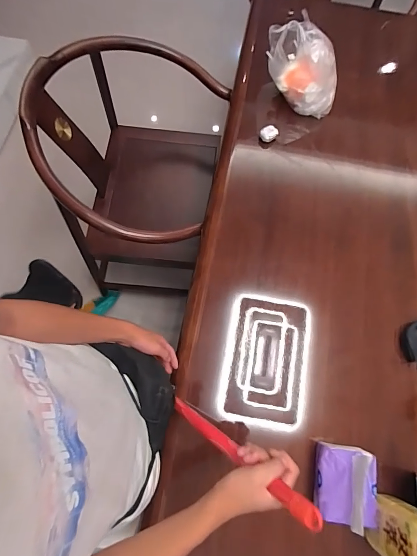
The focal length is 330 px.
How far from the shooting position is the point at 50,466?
9.80 inches

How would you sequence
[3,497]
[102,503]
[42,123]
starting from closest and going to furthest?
[3,497], [102,503], [42,123]

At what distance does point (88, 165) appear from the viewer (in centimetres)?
107.9

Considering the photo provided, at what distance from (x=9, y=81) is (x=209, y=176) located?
4.166ft

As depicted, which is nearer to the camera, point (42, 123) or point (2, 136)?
point (42, 123)

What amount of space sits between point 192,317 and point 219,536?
0.49 meters

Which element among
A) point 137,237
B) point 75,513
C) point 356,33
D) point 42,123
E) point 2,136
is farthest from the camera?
point 2,136

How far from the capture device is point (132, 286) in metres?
1.41

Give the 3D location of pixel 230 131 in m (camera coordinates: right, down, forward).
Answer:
(0.065, -0.436, 0.985)

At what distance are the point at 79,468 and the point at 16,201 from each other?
5.230 ft

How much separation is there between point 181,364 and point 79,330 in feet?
0.91

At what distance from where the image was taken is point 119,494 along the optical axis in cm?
37.3

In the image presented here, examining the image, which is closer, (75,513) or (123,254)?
(75,513)

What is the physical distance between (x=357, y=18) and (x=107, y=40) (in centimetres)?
79.4

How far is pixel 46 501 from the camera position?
23.1 cm

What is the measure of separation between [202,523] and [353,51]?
1.35 m

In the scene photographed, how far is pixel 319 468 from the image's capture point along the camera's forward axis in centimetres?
64.1

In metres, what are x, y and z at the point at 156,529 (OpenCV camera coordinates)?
(-0.066, 0.317, 0.417)

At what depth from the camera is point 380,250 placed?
0.86 m

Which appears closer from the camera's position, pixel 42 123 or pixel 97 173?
pixel 42 123

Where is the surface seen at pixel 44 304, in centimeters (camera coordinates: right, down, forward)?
(-24.7, 4.0, 49.7)

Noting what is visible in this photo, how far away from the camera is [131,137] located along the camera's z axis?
124.2 centimetres

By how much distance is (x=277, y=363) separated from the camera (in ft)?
8.30
